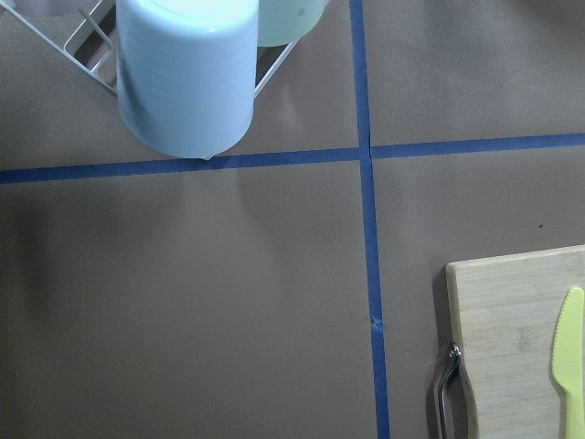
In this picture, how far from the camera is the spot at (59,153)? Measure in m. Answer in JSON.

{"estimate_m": 0.323}

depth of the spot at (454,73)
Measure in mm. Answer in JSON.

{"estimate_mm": 334}

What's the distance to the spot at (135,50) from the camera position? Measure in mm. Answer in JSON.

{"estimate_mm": 183}

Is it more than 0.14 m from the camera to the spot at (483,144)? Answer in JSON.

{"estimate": true}

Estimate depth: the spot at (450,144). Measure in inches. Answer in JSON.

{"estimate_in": 13.2}

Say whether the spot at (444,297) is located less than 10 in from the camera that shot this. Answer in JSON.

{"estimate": false}

